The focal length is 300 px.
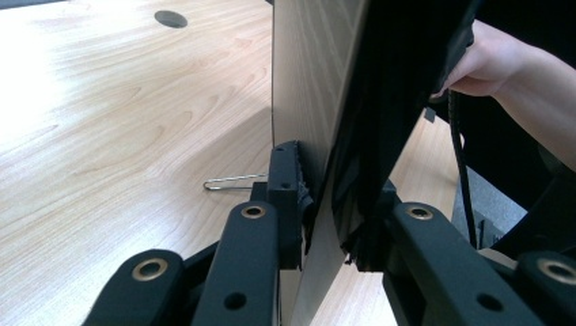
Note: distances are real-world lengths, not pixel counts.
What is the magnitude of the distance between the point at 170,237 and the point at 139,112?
6.06 inches

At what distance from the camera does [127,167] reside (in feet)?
0.921

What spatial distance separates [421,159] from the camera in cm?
46.6

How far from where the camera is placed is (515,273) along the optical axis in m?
0.063

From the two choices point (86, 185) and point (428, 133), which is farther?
point (428, 133)

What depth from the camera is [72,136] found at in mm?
281

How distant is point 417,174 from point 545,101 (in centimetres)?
17.3

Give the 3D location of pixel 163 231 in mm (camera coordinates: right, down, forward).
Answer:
(-108, 60, 256)

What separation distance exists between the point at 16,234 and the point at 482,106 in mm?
1402

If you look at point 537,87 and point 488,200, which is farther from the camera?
point 488,200

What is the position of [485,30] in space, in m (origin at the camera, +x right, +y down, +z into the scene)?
(0.177, -0.119, 0.261)

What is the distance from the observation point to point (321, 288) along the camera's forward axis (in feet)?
0.385

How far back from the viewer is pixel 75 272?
216 millimetres

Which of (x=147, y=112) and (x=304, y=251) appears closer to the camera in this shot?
(x=304, y=251)

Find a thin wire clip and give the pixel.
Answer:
(232, 184)

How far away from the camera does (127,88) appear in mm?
342

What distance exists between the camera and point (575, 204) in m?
0.422
